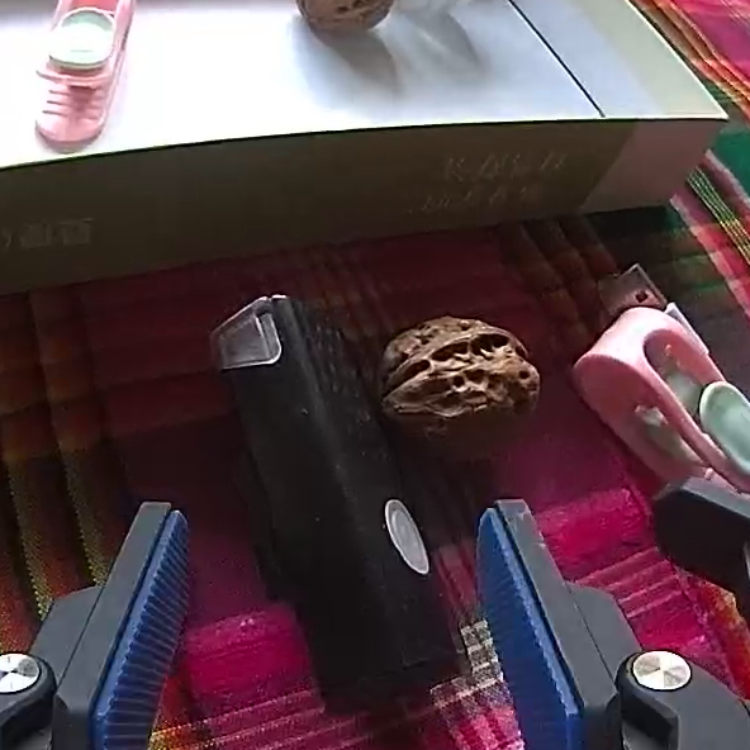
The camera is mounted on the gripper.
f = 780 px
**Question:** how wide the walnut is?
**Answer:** 26 millimetres

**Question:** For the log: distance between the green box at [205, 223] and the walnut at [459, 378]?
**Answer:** 57 millimetres

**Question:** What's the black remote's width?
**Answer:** 23 millimetres

